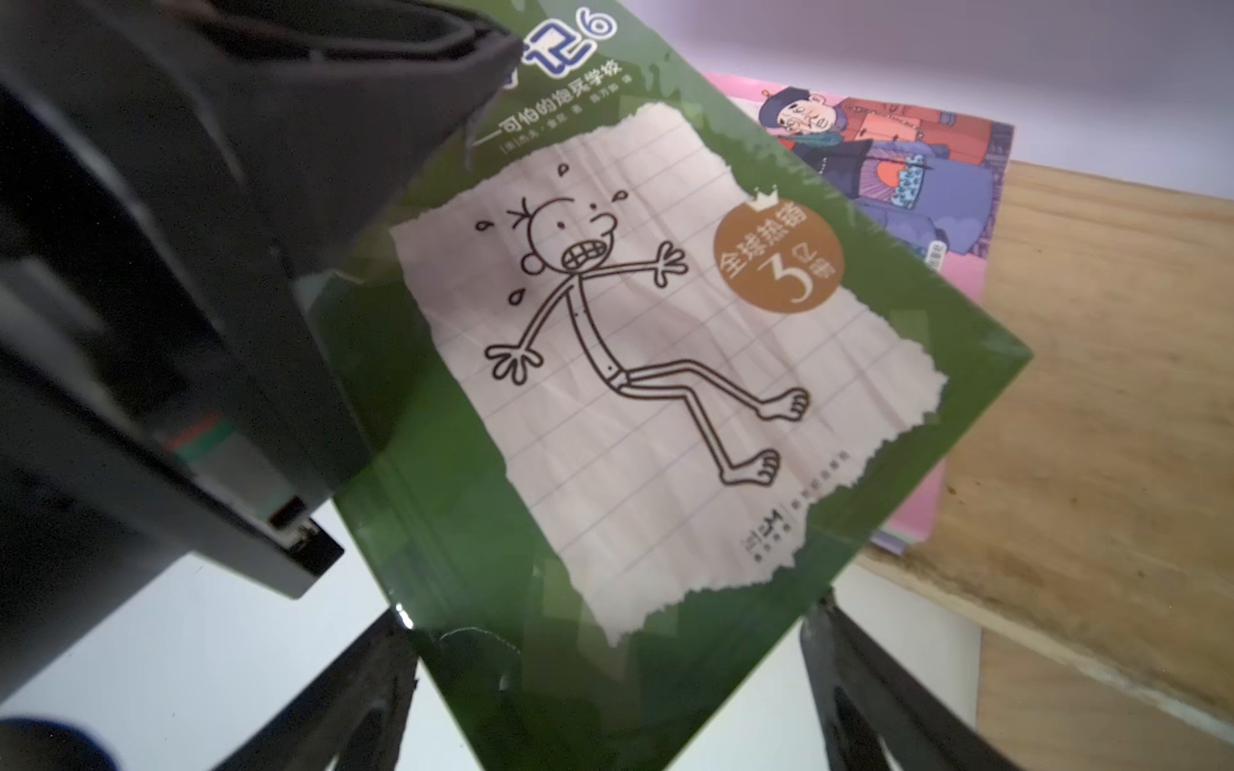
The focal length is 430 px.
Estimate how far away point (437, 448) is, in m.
0.098
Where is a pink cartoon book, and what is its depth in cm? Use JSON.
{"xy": [914, 164], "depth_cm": 16.2}
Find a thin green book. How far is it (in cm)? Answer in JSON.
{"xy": [662, 373], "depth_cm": 10.7}
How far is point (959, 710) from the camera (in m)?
0.260
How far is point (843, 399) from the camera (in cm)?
10.5
